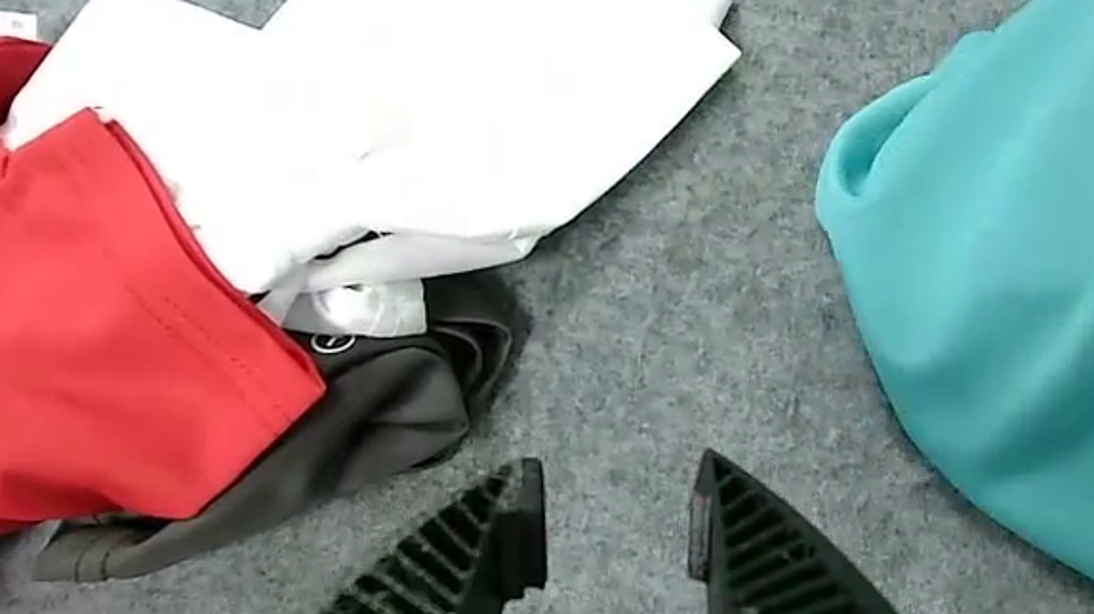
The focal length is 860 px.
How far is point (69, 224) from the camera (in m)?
0.236
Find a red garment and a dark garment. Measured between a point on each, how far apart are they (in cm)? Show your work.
Red garment: at (143, 382), depth ≈ 23.2 cm
Dark garment: at (401, 401), depth ≈ 25.2 cm
Offset across the image ≈ 6.5 cm
Depth offset = 25.2 - 23.2 = 2.0 cm
Total distance = sqrt(offset across the image^2 + depth offset^2) = sqrt(6.5^2 + 2.0^2) = 6.8 cm
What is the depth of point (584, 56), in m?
0.291
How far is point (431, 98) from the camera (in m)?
0.287
